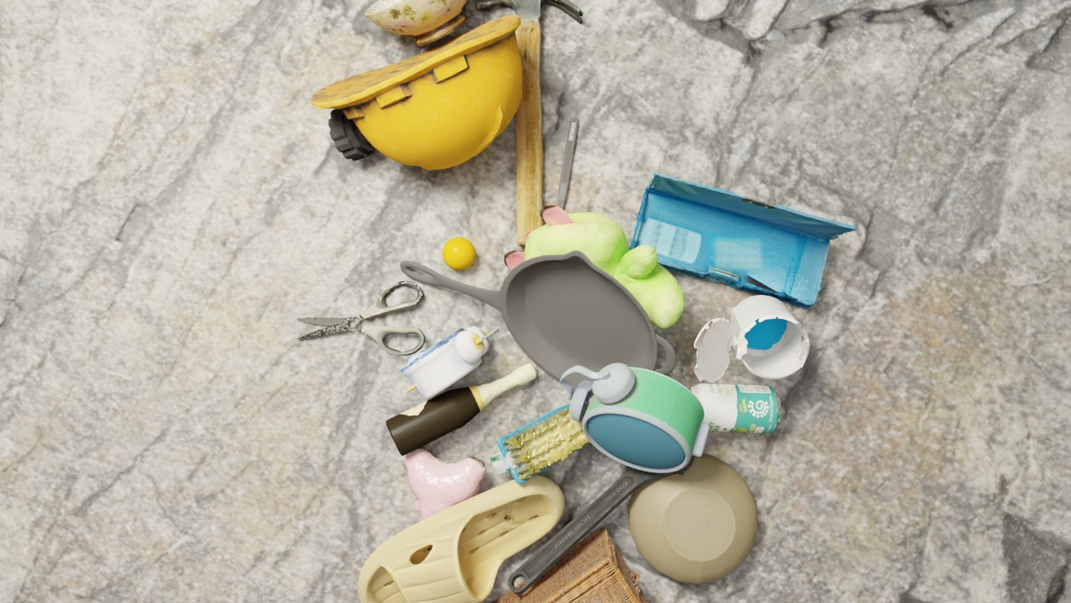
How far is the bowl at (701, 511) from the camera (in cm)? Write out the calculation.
Edges: (640, 554), (751, 491)
Real span ≈ 14.7 cm
Apparent span = √((751 − 640)² + (554 − 491)²) = 128 px
Focal length ≈ 770 px
Distance from the camera = focal length × real span / apparent span = 770 × 14.7 / 128 = 88.4 cm
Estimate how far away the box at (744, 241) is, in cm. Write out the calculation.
Edges: (638, 215), (824, 265)
Real span ≈ 22.1 cm
Apparent span = √((824 − 638)² + (265 − 215)²) = 193 px
Distance from the camera = focal length × real span / apparent span = 770 × 22.1 / 193 = 88.2 cm
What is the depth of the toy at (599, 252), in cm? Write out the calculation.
Edges: (531, 231), (683, 312)
Real span ≈ 19.8 cm
Apparent span = √((683 − 531)² + (312 − 231)²) = 172 px
Distance from the camera = focal length × real span / apparent span = 770 × 19.8 / 172 = 88.6 cm
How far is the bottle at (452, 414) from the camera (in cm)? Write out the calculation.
Edges: (393, 439), (536, 368)
Real span ≈ 18.8 cm
Apparent span = √((536 − 393)² + (439 − 368)²) = 160 px
Distance from the camera = focal length × real span / apparent span = 770 × 18.8 / 160 = 90.5 cm
